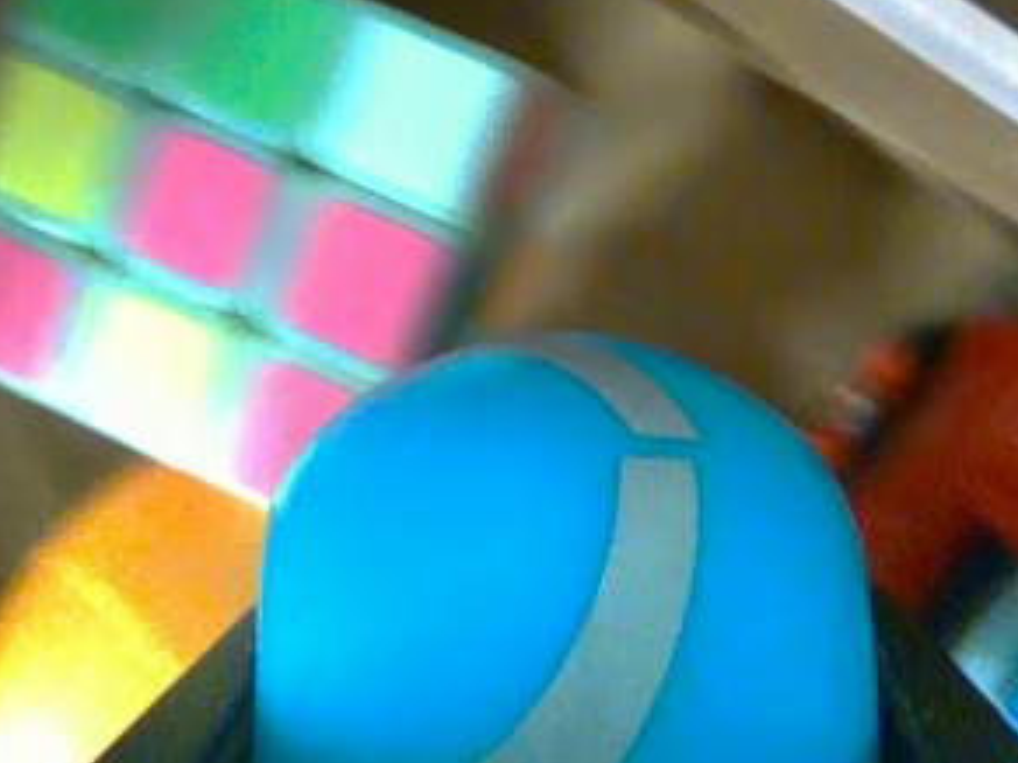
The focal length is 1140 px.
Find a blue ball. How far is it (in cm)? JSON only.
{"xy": [568, 652], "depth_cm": 6.9}
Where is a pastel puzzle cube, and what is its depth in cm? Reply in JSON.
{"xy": [250, 159], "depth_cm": 12.6}
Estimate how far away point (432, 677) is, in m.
0.070
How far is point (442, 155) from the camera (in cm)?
12.3
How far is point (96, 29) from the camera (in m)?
0.128
